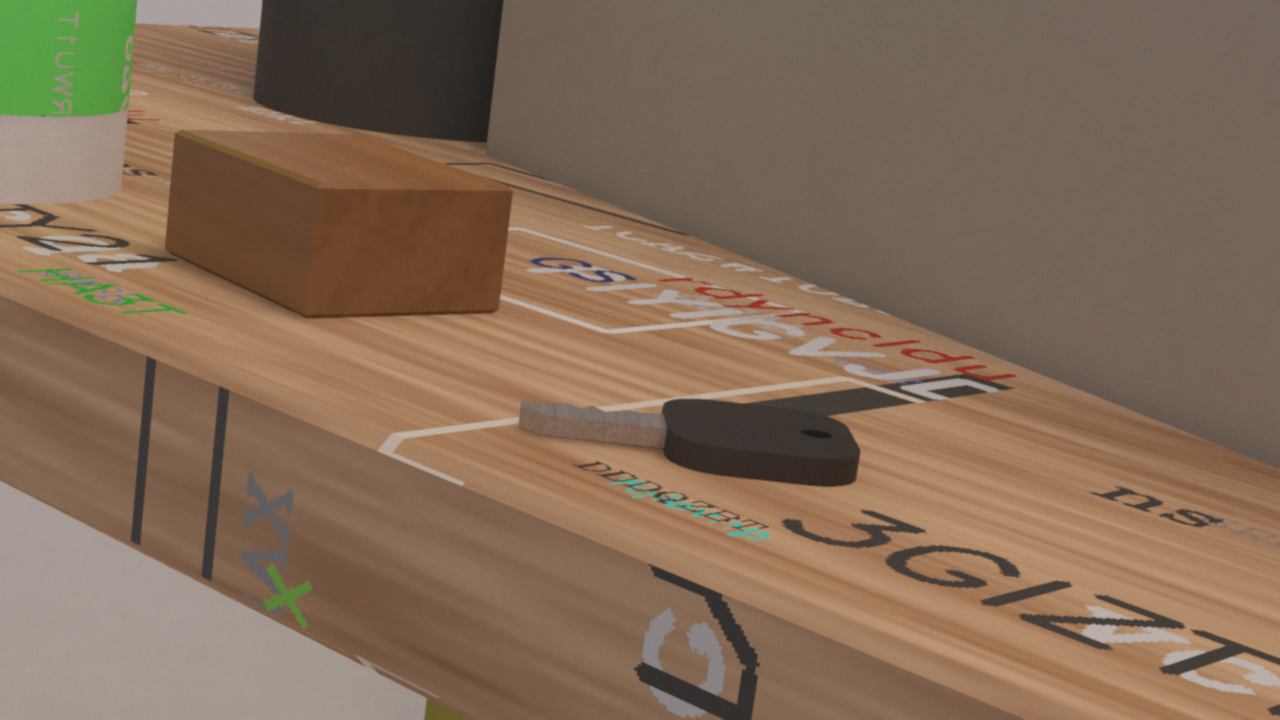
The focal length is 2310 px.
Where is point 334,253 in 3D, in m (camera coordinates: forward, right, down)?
(0.332, -0.044, -0.015)

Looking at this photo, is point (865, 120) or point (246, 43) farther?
point (246, 43)

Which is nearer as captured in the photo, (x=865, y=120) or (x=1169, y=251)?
(x=1169, y=251)

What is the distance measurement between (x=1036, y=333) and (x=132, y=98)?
0.835 feet

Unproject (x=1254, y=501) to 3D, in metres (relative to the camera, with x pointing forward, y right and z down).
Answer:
(0.301, 0.080, 0.018)

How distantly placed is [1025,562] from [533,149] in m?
0.260

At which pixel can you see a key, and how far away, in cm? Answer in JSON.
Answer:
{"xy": [718, 438], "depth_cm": 28.2}

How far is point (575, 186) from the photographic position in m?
0.486

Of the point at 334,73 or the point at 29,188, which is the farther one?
the point at 334,73

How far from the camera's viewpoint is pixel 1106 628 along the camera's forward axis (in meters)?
0.240

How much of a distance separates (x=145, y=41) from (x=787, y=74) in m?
0.288

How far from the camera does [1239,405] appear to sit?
0.327m

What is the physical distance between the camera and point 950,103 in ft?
1.251

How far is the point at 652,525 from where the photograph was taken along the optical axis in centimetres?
25.5

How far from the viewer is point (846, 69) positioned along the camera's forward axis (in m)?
0.405

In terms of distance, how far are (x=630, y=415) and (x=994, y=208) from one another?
10.6cm

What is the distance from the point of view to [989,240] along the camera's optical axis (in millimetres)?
373

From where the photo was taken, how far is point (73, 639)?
248.4 centimetres
